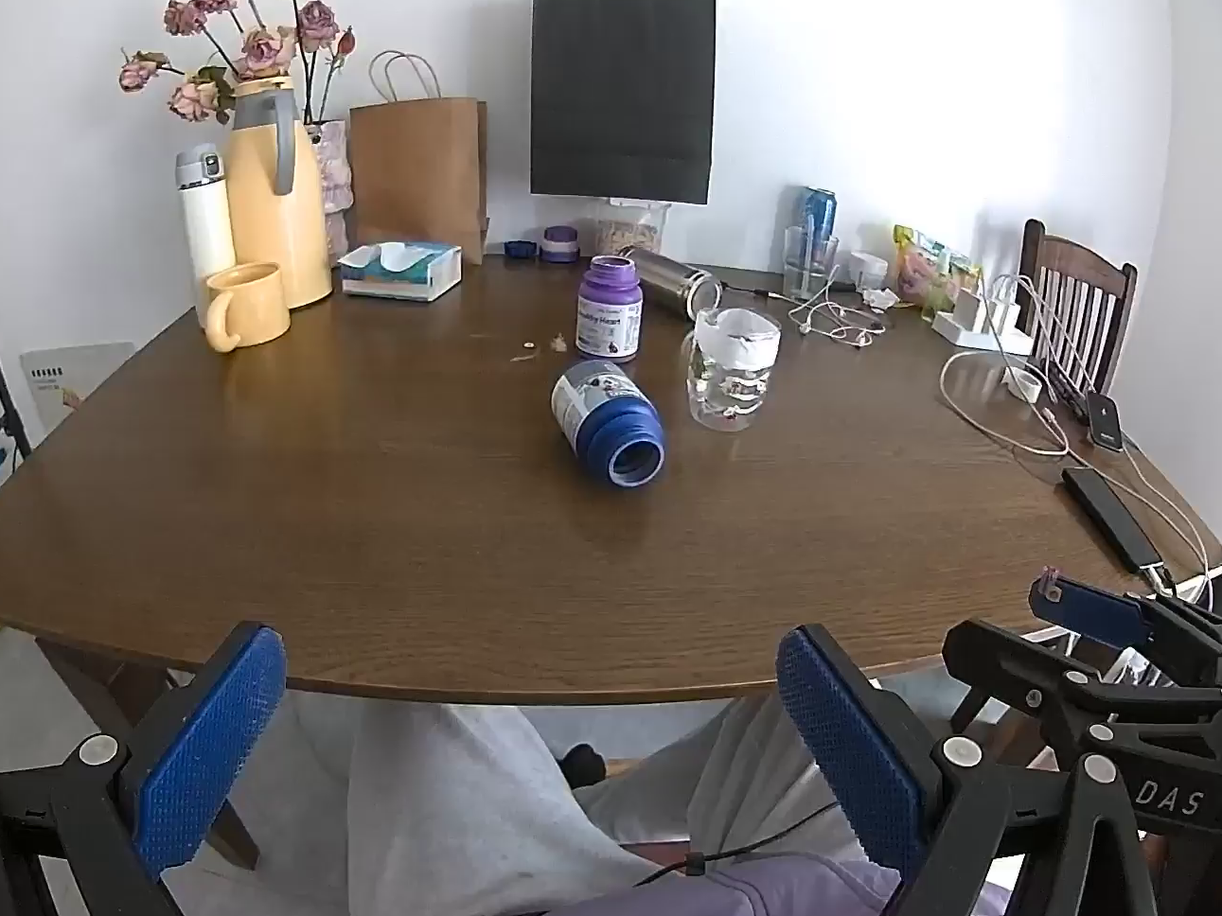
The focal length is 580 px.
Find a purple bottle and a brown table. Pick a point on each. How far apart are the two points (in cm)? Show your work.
Purple bottle: pixel (610, 320), depth ≈ 54.1 cm
Brown table: pixel (392, 537), depth ≈ 34.9 cm
Gap in the image plane ≈ 24.3 cm
Depth gap = 54.1 - 34.9 = 19.2 cm
Straight-line distance = sqrt(gap in the image plane^2 + depth gap^2) = sqrt(24.3^2 + 19.2^2) = 31.0 cm
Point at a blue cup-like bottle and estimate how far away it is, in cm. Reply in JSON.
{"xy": [610, 431], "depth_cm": 37.3}
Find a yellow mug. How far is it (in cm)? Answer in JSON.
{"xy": [245, 306], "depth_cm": 57.3}
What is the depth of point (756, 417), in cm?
48.5
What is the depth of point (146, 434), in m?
0.439
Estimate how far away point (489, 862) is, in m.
0.259
